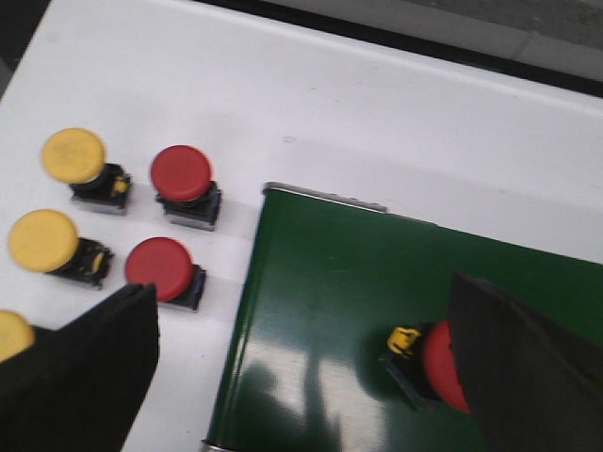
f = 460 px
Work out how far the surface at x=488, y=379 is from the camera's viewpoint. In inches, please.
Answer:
3.7 inches.
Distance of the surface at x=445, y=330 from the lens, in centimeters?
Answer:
21.6 centimeters.
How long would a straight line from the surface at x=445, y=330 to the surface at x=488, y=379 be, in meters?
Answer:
0.126 meters.
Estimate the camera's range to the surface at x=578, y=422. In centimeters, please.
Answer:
6.9 centimeters.
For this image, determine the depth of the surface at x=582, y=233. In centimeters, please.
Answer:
37.5 centimeters.
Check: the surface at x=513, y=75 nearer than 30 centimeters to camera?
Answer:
No.
